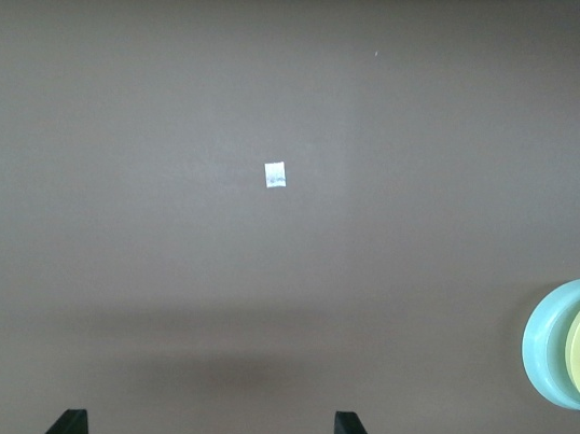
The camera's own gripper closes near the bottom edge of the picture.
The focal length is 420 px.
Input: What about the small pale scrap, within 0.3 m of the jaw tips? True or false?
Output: False
